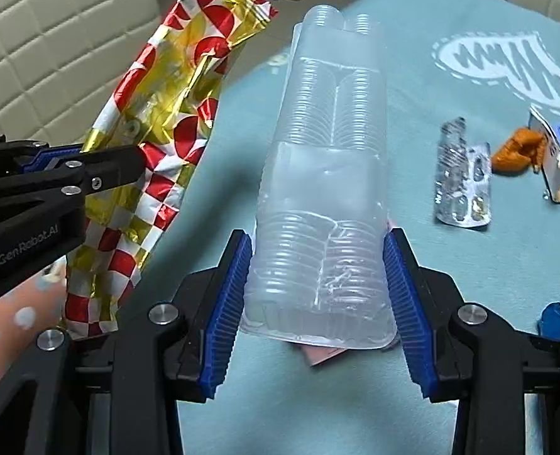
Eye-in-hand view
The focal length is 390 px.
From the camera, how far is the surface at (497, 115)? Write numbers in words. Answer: Eleven inches.
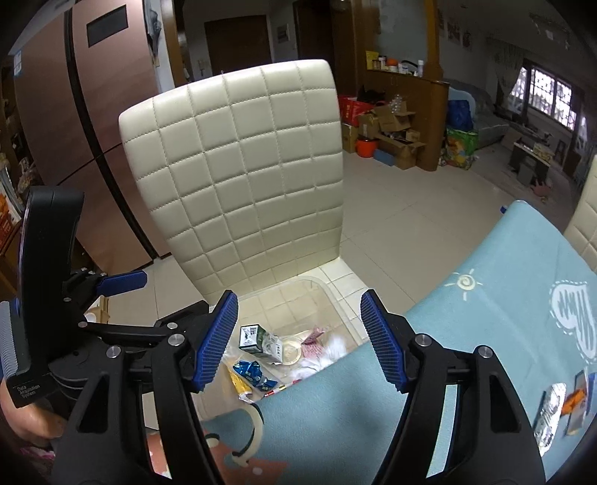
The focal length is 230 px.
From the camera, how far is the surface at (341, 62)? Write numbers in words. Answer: Seventy-six inches.
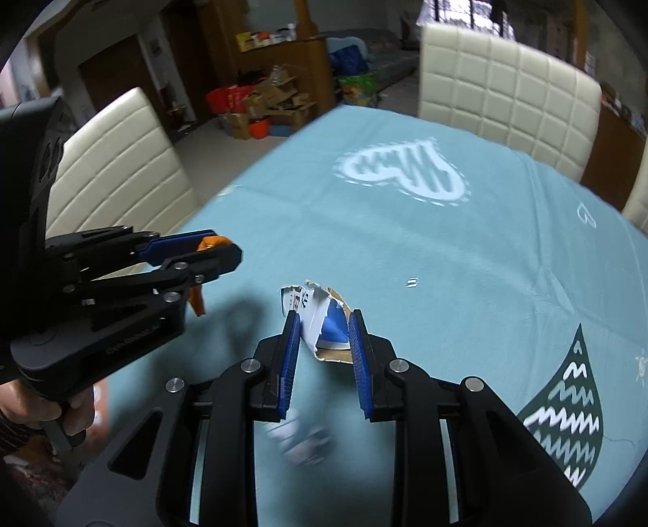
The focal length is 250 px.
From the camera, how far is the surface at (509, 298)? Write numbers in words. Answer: Seven inches.
